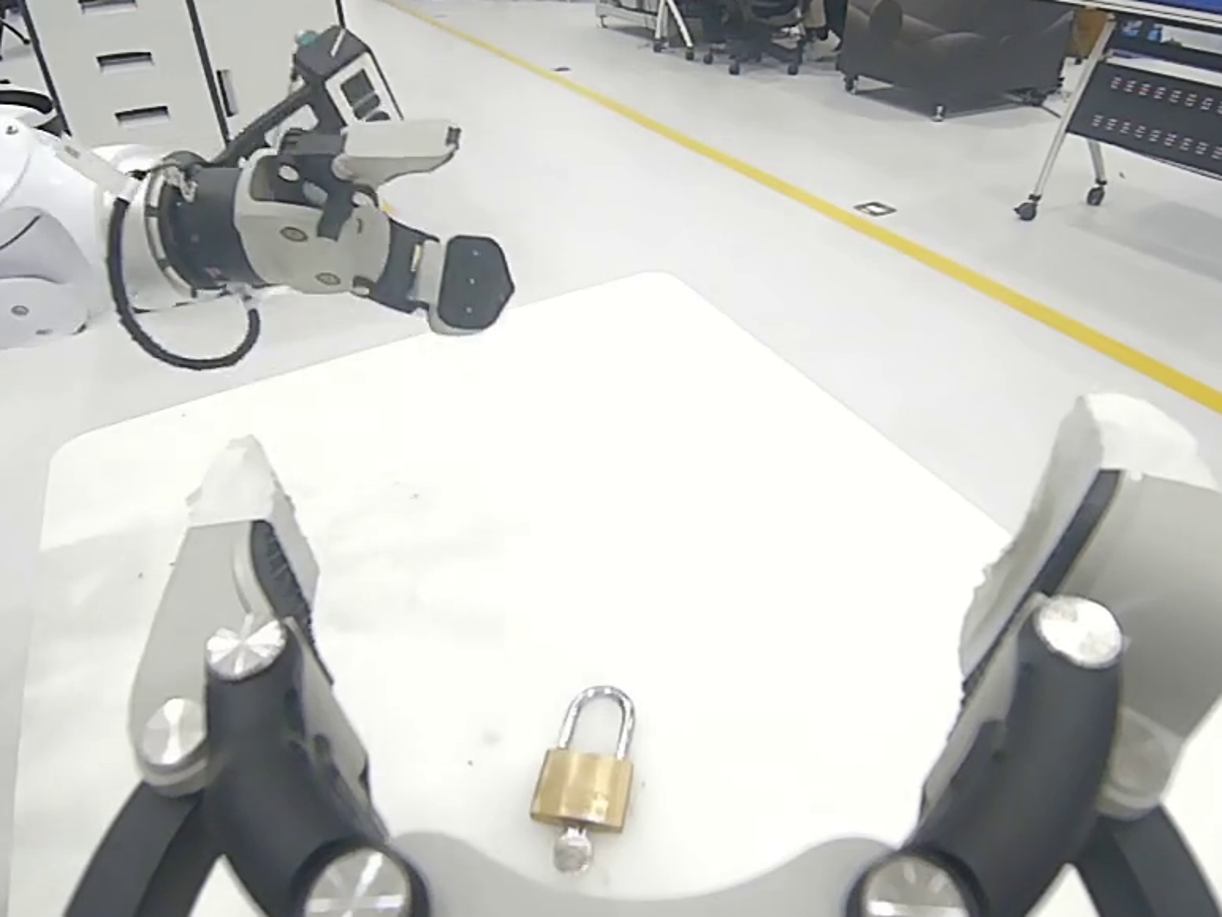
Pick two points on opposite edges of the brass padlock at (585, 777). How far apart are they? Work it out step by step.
Real span ≈ 4.5 cm
Edge pixels: (541, 768), (631, 788)
Span in pixels = √((631 − 541)² + (788 − 768)²) = 92 px
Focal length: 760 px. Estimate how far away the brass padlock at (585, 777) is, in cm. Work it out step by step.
Distance from the camera = focal length × real span / span in pixels = 760 × 4.5 / 92 = 37.2 cm
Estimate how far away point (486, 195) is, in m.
3.205
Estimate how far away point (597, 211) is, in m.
3.015
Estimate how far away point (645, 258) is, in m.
2.664
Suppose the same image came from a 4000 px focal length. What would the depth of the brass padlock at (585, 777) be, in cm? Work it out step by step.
Distance from the camera = focal length × real span / span in pixels = 4000 × 4.5 / 92 = 195.7 cm
